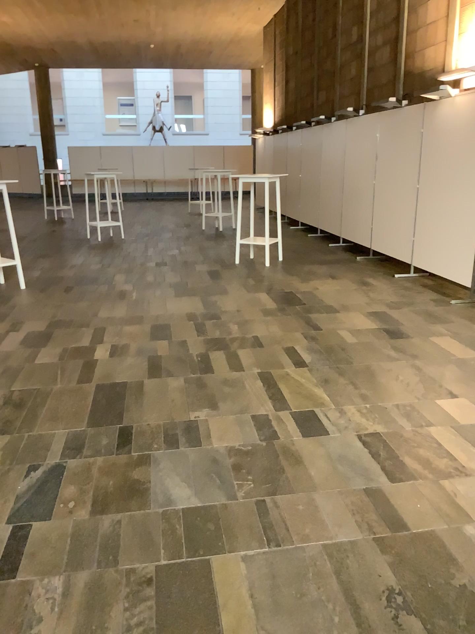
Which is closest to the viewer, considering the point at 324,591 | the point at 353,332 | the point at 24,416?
the point at 324,591

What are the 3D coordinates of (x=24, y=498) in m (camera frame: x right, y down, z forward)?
(-0.90, 0.80, 2.25)

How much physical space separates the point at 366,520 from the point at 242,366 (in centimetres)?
168

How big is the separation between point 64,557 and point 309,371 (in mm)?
2044

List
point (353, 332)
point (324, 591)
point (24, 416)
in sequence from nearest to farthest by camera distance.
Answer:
point (324, 591), point (24, 416), point (353, 332)

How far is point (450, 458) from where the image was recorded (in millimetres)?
2484

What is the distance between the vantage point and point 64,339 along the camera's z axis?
423 centimetres

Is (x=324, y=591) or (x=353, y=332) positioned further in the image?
(x=353, y=332)

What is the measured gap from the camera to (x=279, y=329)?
4.40 m

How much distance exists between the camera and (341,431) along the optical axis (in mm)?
2770

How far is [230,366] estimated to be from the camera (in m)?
3.64

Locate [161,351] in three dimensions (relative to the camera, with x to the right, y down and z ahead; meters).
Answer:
(-0.56, 0.31, 3.92)

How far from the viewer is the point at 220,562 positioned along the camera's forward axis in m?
1.87

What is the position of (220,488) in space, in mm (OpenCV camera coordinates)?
(-72, 782, 2316)

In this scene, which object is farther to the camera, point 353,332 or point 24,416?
point 353,332

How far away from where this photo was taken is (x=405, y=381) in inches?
133

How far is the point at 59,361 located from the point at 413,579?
2780 mm

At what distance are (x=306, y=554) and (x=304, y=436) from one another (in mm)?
864

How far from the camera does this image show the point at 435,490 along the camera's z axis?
2.25m

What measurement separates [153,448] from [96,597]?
940 millimetres

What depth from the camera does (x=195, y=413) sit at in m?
2.99

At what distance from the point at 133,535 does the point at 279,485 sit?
0.66 meters
